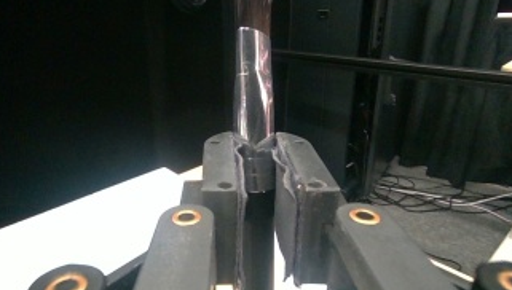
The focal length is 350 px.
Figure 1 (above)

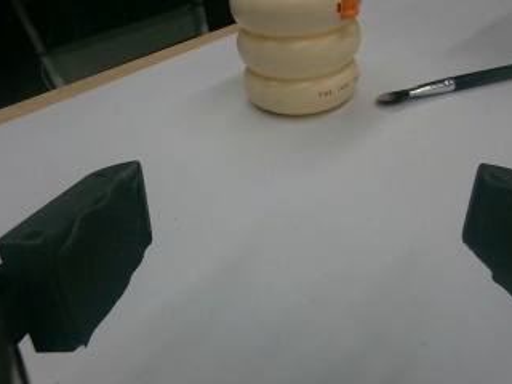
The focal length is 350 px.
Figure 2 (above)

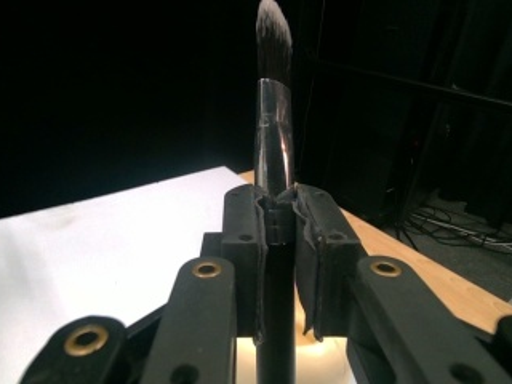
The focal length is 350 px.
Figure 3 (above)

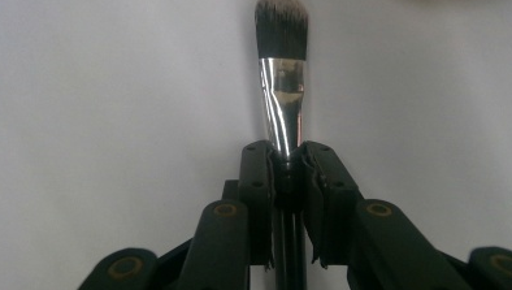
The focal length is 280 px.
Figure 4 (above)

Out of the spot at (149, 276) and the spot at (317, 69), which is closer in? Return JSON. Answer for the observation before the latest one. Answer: {"estimate": "spot at (149, 276)"}
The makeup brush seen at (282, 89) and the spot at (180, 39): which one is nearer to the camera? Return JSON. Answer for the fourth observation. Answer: {"estimate": "makeup brush seen at (282, 89)"}
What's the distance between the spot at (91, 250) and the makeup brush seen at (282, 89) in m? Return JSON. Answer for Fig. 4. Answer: {"estimate_m": 0.10}
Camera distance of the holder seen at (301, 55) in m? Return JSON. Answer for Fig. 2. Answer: {"estimate_m": 0.26}
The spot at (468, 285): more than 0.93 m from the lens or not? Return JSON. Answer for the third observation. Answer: {"estimate": false}
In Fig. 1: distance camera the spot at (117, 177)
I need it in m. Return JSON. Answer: {"estimate_m": 1.24}
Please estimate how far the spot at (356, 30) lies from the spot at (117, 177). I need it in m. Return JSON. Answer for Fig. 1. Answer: {"estimate_m": 1.10}
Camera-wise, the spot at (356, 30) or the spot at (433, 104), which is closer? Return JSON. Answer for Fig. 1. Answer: {"estimate": "spot at (356, 30)"}
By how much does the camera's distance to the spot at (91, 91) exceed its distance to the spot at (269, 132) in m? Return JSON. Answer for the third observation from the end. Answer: {"estimate_m": 0.11}
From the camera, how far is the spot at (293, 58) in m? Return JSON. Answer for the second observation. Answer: {"estimate_m": 0.26}
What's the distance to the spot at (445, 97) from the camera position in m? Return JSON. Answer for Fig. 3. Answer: {"estimate_m": 1.00}
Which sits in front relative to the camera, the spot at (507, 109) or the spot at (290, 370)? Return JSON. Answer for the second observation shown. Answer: {"estimate": "spot at (290, 370)"}
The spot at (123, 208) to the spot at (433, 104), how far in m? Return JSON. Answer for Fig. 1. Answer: {"estimate_m": 1.85}
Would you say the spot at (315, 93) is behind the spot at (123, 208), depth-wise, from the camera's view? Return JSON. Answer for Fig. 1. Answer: {"estimate": true}
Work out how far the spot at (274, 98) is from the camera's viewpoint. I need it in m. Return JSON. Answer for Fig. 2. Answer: {"estimate_m": 0.29}
